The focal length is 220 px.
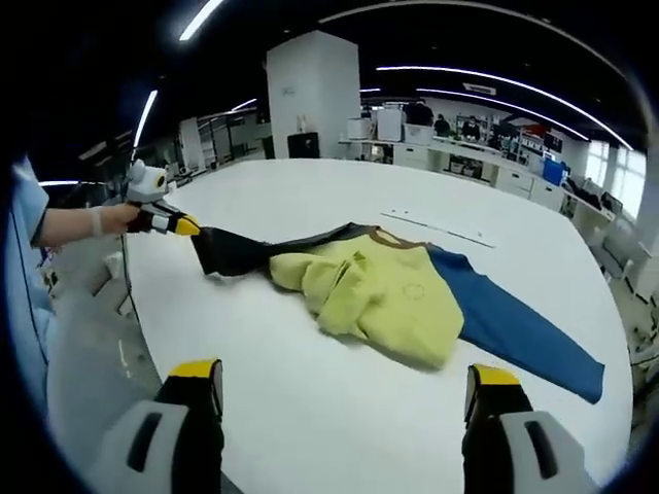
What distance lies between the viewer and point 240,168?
4.557ft

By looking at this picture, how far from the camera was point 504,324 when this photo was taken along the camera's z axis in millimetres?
239

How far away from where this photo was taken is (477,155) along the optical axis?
1.872 meters

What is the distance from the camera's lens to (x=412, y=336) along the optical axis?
0.232 m

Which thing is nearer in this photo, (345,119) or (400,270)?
(400,270)

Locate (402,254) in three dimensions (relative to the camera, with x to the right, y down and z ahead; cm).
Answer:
(10.6, -1.7, 37.1)

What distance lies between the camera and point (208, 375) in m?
0.079

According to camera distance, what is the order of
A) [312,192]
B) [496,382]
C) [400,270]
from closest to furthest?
[496,382] → [400,270] → [312,192]

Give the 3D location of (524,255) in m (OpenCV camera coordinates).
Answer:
(0.422, -0.020, 0.369)

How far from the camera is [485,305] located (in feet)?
0.895

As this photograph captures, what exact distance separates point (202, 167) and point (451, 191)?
6193mm

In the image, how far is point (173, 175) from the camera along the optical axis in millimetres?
3881

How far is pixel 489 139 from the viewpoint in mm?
3914

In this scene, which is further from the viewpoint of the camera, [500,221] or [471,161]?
[471,161]

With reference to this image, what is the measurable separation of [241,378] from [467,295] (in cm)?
33.2

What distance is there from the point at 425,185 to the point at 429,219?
31.6cm

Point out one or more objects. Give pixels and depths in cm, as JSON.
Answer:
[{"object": "white pillar", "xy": [314, 98], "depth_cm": 215.2}, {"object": "dark grey sleeve", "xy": [247, 250], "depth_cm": 35.0}, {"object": "white table", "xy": [309, 413], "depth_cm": 18.0}, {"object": "blue sleeve", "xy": [520, 336], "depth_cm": 21.9}]

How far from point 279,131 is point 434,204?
2942 mm
